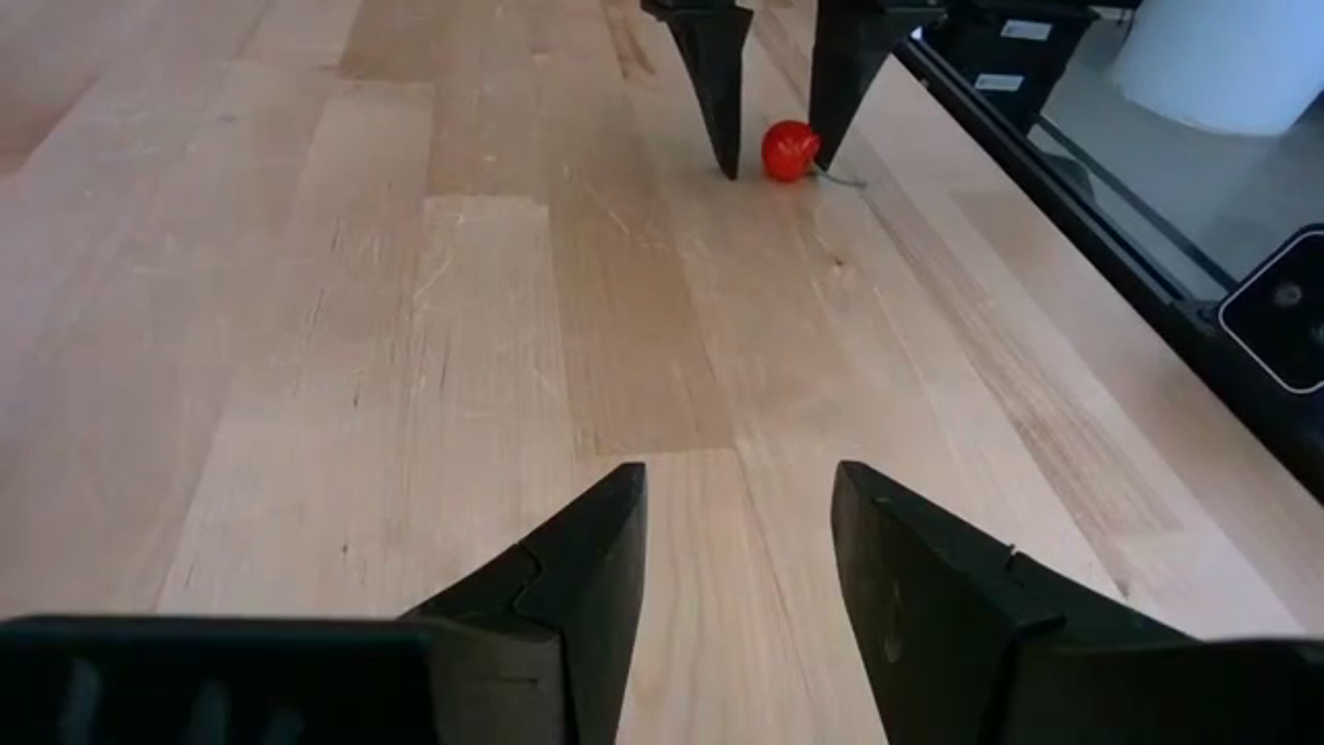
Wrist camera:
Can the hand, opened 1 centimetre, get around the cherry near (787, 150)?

No.

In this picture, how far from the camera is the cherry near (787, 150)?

29.3 centimetres.

